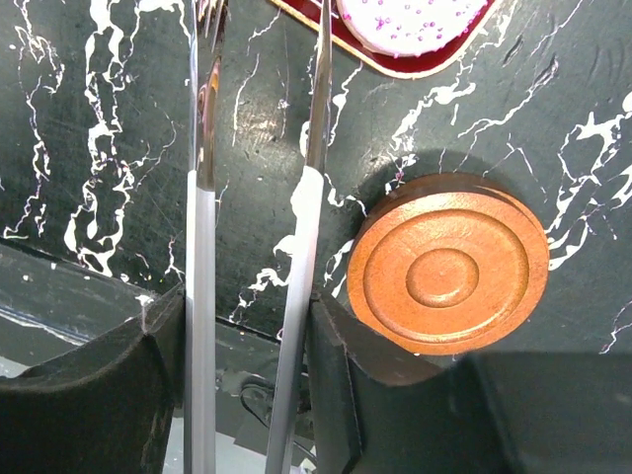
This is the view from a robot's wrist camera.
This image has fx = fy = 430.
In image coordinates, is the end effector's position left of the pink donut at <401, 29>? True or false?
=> True
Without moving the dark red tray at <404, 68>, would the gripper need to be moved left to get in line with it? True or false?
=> False
